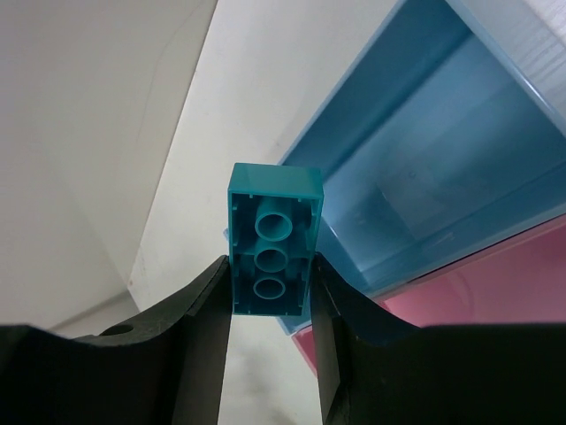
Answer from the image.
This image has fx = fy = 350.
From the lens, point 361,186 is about 0.219 m away.
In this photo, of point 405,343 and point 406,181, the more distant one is point 406,181.
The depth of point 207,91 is 0.309 m.
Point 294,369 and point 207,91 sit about 0.289 m from each other.
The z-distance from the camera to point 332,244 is 0.245 m.
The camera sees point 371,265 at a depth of 0.235 m.
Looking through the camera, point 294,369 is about 0.367 m away.
